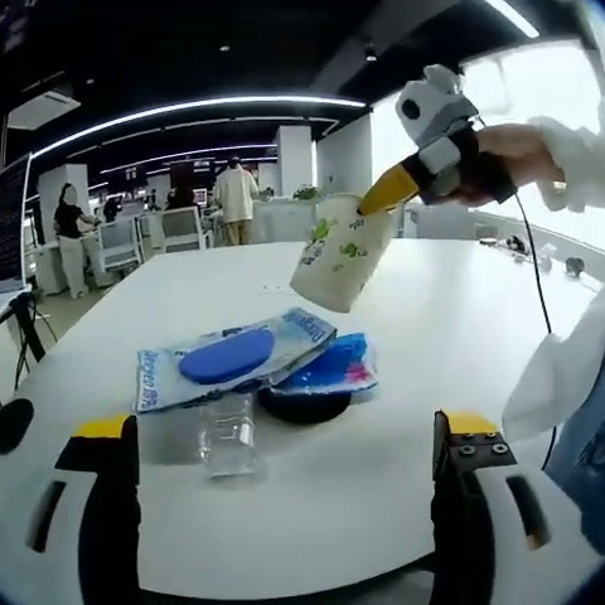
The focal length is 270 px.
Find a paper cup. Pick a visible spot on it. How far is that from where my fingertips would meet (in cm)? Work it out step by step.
Where the fingertips would meet: pixel (281, 402), depth ≈ 12.4 cm
Paper cup: pixel (348, 242), depth ≈ 19.0 cm
Ahead = object depth − fingertip depth = 19.0 − 12.4 = 6.6 cm
Right of the fingertips ≈ 4.8 cm
Down from the fingertips ≈ -9.3 cm
Straight-line distance = √(ahead² + right² + down²) = √(6.6² + 4.8² + (-9.3)²) = 12.4 cm
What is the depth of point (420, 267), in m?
0.785
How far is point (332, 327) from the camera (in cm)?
26.6
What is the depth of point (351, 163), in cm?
481.9
